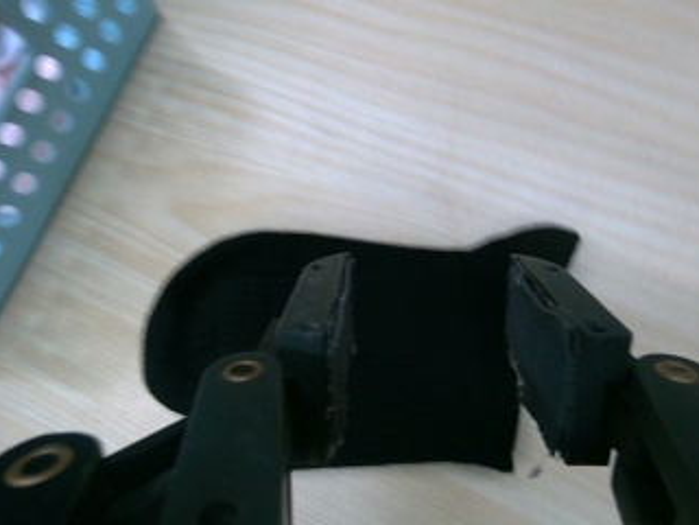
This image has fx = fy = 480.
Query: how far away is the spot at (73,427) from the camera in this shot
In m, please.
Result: 0.20m
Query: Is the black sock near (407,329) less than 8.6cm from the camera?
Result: No
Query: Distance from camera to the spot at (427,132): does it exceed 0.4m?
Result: No
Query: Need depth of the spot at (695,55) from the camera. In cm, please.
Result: 19cm
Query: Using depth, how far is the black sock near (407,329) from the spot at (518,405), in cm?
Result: 5cm
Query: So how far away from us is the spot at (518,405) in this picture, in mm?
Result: 172mm
